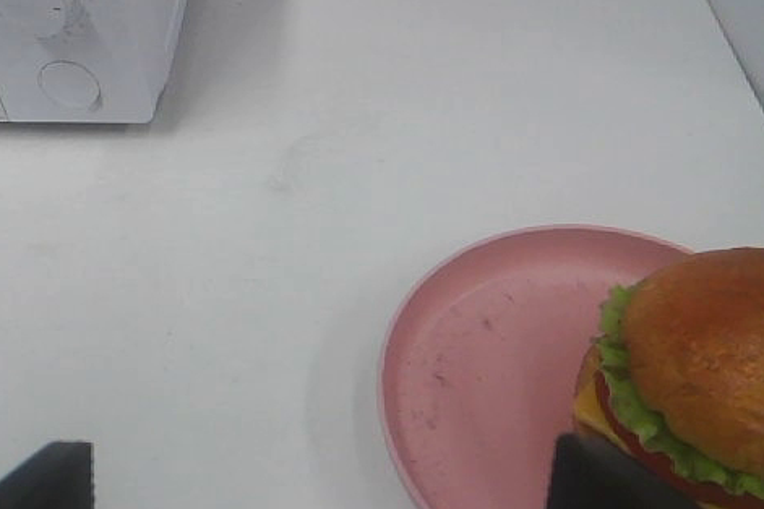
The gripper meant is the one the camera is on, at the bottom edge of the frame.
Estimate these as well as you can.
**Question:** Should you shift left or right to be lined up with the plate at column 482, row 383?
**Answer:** Right.

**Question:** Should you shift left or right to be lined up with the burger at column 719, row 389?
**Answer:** Right.

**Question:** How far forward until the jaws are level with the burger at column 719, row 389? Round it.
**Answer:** ~13 cm.

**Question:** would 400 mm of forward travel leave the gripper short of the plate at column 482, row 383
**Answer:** No.

